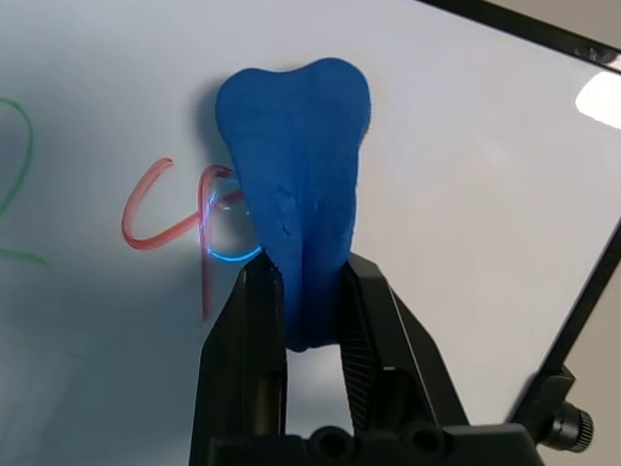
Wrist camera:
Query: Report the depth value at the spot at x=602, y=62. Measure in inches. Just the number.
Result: 6.2
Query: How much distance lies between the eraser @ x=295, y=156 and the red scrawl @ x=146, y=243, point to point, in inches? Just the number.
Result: 3.1
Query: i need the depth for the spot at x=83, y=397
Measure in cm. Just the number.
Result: 18.2
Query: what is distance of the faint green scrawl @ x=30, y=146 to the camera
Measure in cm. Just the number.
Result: 16.5
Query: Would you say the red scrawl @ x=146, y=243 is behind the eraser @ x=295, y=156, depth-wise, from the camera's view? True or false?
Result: True
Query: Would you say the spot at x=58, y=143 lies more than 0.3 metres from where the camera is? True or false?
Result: False
